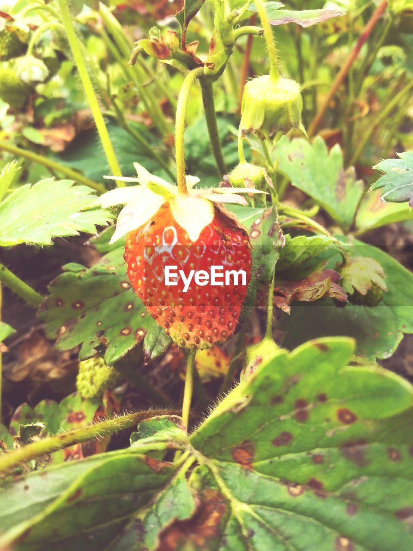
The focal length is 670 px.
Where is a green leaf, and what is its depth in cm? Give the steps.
Pixel: (97, 310)
Endpoints: (49, 286), (166, 345)
Apparent size = √((166 - 49)² + (345 - 286)²) = 131 px
Real size ≈ 3.1 cm
Distance = focal length · real size / apparent size = 670 · 3.1 / 131 = 15.9 cm
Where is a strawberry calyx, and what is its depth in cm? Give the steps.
Pixel: (167, 192)
Endpoints: (100, 202), (263, 192)
Apparent size = √((263 - 100)² + (202 - 192)²) = 163 px
Real size ≈ 3.3 cm
Distance = focal length · real size / apparent size = 670 · 3.3 / 163 = 13.6 cm
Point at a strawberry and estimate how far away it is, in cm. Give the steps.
Pixel: (184, 249)
Endpoints: (137, 163), (219, 342)
Apparent size = √((219 - 137)² + (342 - 163)²) = 197 px
Real size ≈ 4.0 cm
Distance = focal length · real size / apparent size = 670 · 4.0 / 197 = 13.6 cm
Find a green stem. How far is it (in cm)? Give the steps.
Pixel: (182, 128)
Endpoints: (179, 194), (188, 72)
Apparent size = √((188 - 179)² + (194 - 72)²) = 122 px
Real size ≈ 2.5 cm
Distance = focal length · real size / apparent size = 670 · 2.5 / 122 = 13.7 cm
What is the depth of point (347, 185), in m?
0.197
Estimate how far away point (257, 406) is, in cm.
11.3
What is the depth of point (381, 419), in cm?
10.9
